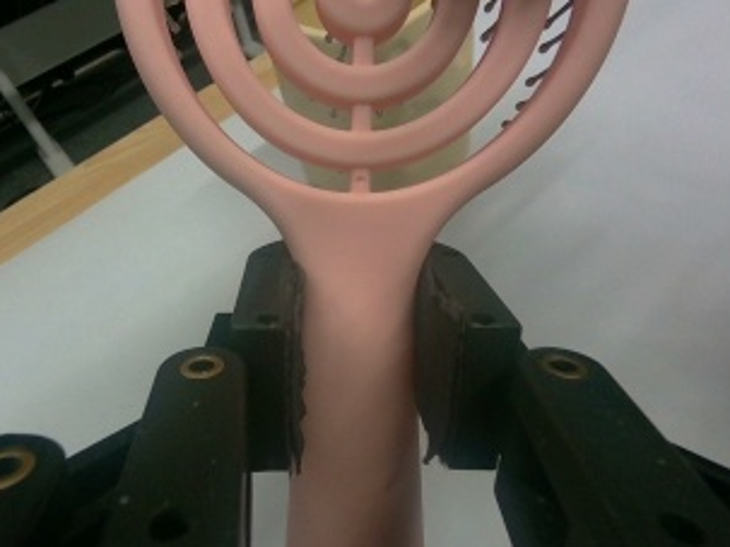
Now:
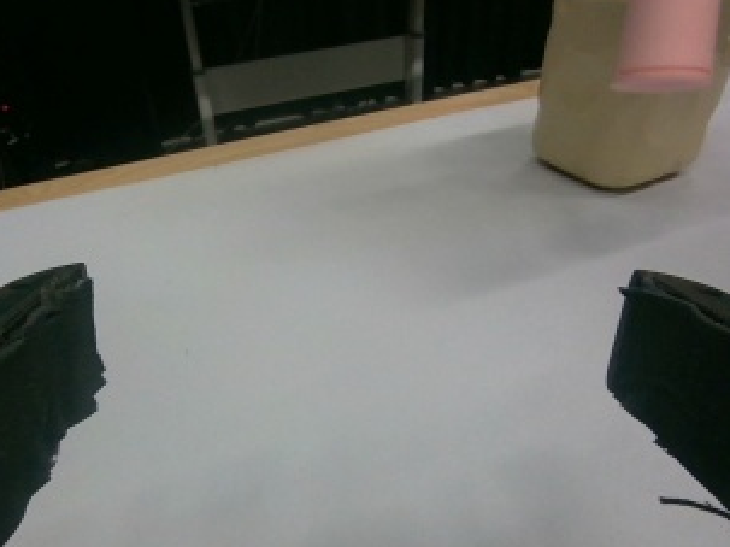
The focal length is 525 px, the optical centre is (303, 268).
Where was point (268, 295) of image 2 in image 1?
hidden
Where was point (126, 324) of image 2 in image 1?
out of view
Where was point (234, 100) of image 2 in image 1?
[35, 61]
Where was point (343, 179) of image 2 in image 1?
[115, 274]
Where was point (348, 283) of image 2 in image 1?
hidden
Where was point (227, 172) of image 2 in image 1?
out of view
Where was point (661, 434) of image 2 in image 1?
on the gripper
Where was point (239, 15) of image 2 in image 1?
out of view
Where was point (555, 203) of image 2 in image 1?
hidden
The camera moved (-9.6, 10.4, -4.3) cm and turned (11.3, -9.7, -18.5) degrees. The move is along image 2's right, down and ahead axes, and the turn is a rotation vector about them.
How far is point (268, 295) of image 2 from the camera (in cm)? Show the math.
Same point in image 1: hidden, so can't triangulate
Depth by eye ≈ 27.3 cm
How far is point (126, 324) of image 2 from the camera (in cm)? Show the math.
Same point in image 1: out of view, so can't triangulate
Depth by eye ≈ 26.2 cm
